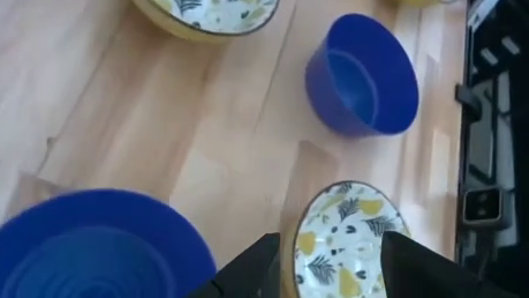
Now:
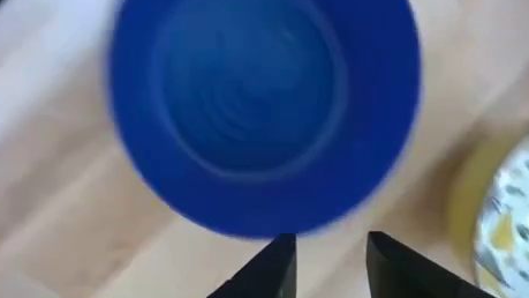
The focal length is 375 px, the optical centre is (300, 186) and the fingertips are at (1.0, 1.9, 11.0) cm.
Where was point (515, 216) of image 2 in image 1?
[348, 267]
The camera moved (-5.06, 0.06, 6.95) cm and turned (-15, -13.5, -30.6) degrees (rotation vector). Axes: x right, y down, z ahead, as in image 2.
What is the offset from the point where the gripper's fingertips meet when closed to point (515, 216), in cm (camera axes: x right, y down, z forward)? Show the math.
In image 1: (348, 267)
Lens distortion: small
Without the rotation = (348, 267) rotated by (15, 13.5, 30.6) degrees = (411, 210)
Shift in x = 411 - 515 = -104 px
Pixels from centre = 411 - 300 = 111 px
Depth = (focal length · move right - pixels from centre · move ahead) / shift = (375 · (-5.06) - 111 · 6.95) / (-104) = (-1897.5 - 771.45) / (-104) = -2668.95 / (-104) = 25.7 cm
Right of the camera ≈ 14.9 cm
Down from the camera ≈ 2.1 cm
Offset = (right, down, depth) - fingertips = (14.9, 2.1, 25.7) - (1.0, 1.9, 11.0) = (13.9, 0.2, 14.7) cm
Would closing now pinch that exact spot? no
